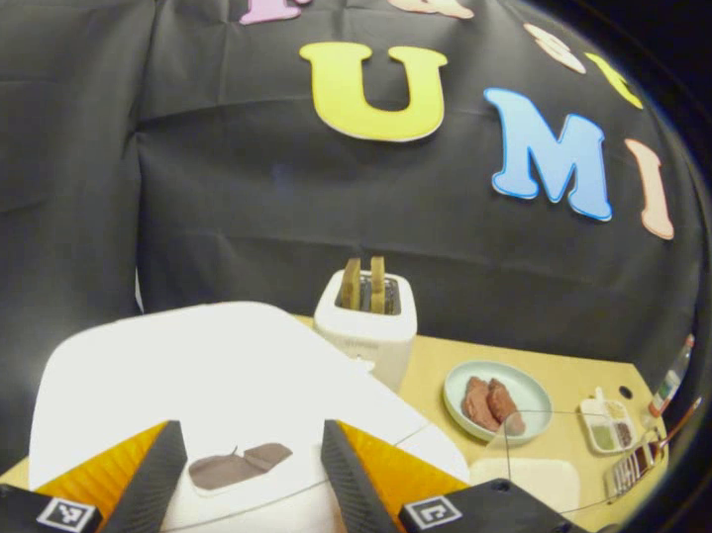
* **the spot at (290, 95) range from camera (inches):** 26.3
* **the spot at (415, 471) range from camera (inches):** 4.0
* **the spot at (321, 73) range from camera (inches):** 25.8
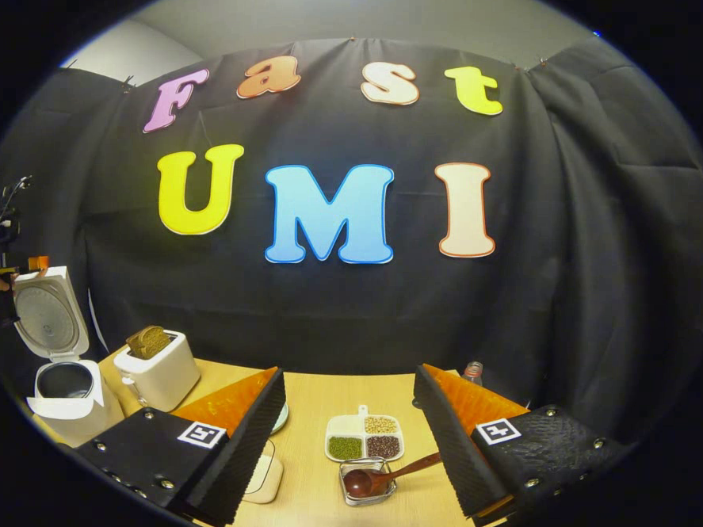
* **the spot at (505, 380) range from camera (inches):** 25.0
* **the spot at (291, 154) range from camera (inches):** 24.7
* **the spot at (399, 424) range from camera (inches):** 17.0
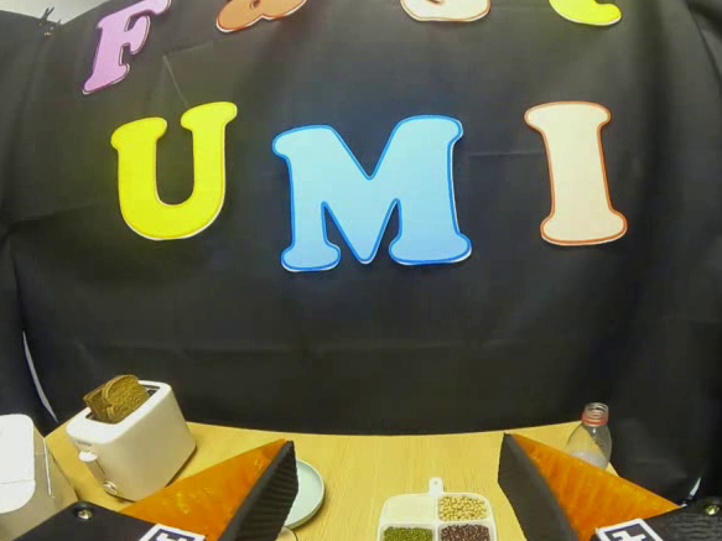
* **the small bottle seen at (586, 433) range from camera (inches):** 14.2
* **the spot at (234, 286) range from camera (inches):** 28.9
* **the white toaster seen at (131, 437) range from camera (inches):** 18.5
